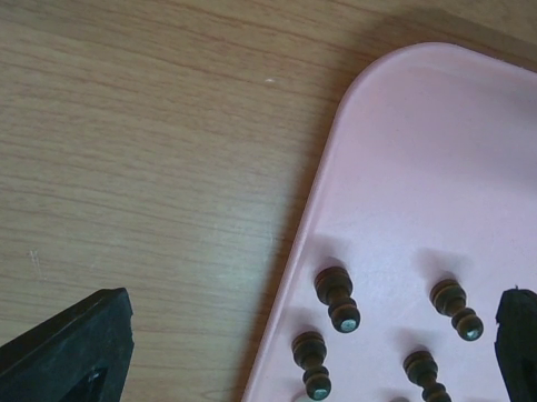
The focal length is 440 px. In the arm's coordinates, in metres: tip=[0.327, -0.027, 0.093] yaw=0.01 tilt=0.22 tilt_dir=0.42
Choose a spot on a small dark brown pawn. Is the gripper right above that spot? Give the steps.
Small dark brown pawn: at (447, 297)
Spot straight below the gripper: (273, 179)
Offset right in the image ~ 0.074 m
Offset up in the image ~ -0.059 m
Image right, in the arm's axes = (cos(yaw), sin(yaw)) = (cos(0.01), sin(0.01)) = (1.000, 0.010)
Image up, in the arm's axes = (-sin(yaw), cos(yaw)) = (-0.010, 1.000)
Move = offset right * image right + offset up * image up = 0.074 * (1.000, 0.010) + (-0.059) * (-0.010, 1.000) = (0.075, -0.058) m
Goal = tip + move = (0.327, -0.027) + (0.075, -0.058) = (0.402, -0.085) m
Length of the move = sqrt(0.075**2 + (-0.058)**2) = 0.095 m
Lined up (within 0.02 m)? 0.095 >= 0.02, so no
